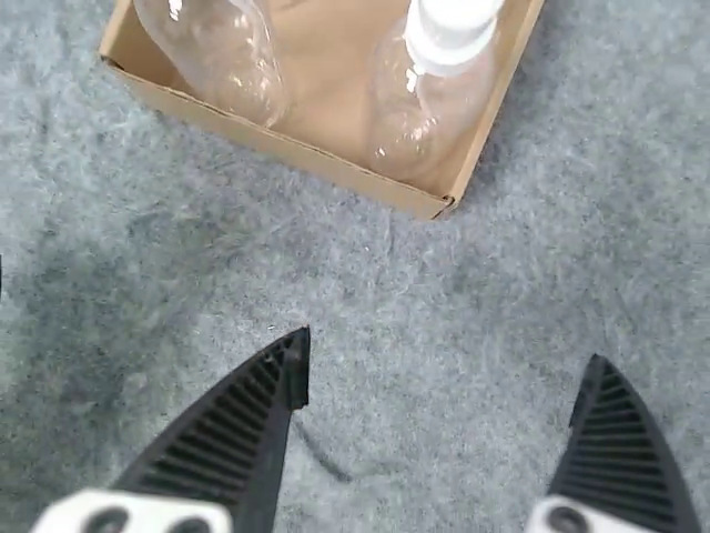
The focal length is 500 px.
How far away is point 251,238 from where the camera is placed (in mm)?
240

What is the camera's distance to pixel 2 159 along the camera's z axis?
0.780ft

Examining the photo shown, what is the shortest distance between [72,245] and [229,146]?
0.087m

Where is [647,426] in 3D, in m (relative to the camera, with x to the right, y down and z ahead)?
(0.052, 0.029, 0.092)

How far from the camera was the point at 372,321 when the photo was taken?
0.241m

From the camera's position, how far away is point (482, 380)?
242 mm

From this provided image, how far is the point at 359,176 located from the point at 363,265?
0.052 meters

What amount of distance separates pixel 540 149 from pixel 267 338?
0.162 m

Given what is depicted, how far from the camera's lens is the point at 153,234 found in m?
0.238

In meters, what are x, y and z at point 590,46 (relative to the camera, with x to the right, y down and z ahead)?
(0.113, -0.112, 0.253)

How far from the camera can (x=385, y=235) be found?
0.242 m

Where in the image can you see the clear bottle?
(222, 50)

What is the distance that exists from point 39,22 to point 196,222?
0.127 metres

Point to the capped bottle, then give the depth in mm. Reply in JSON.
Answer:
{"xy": [427, 84], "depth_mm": 153}

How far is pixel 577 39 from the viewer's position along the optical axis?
0.253 m

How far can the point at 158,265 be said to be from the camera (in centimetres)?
23.7
